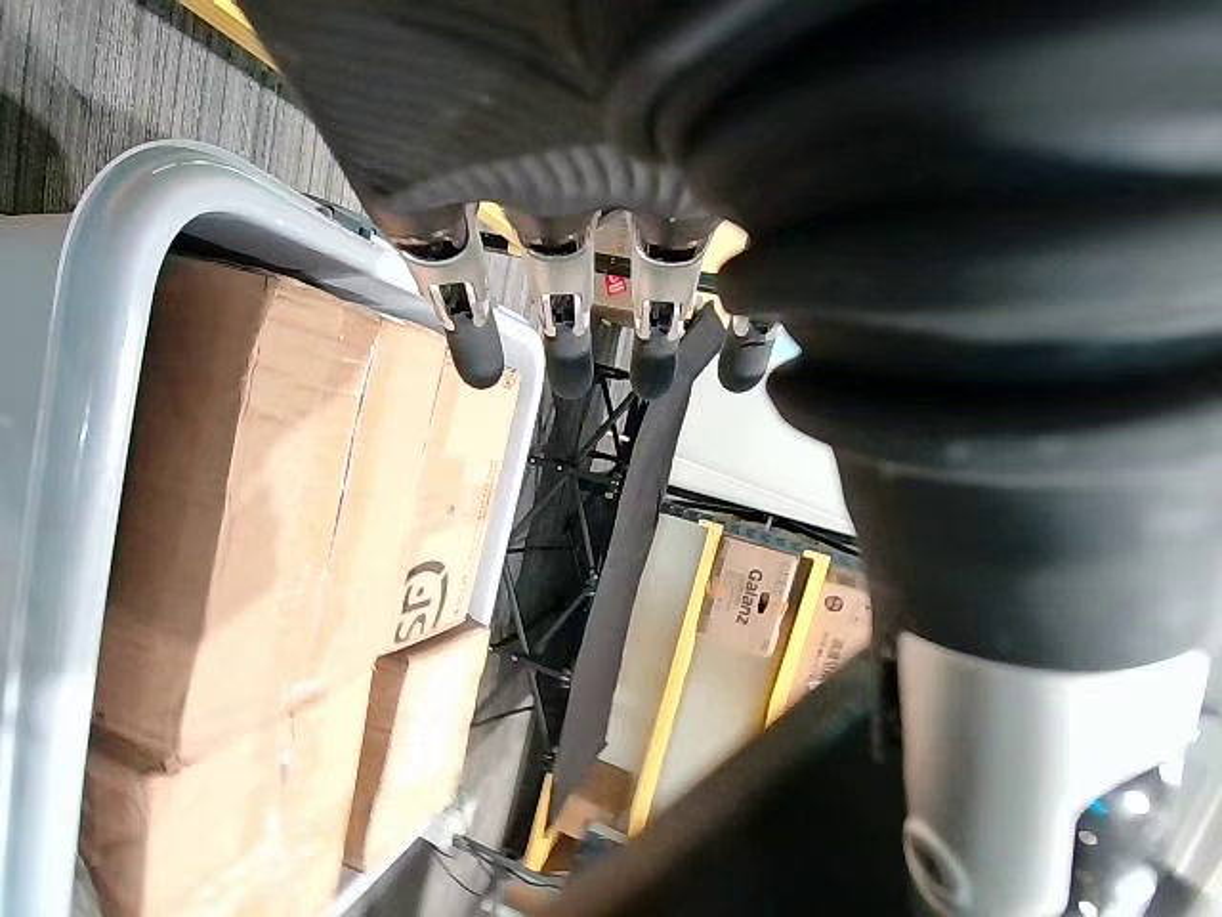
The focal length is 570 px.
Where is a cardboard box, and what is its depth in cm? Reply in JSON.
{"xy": [426, 686], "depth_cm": 50.1}
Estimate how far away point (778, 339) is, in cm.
15.0
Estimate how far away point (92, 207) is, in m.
0.20
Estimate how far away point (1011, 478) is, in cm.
5.0
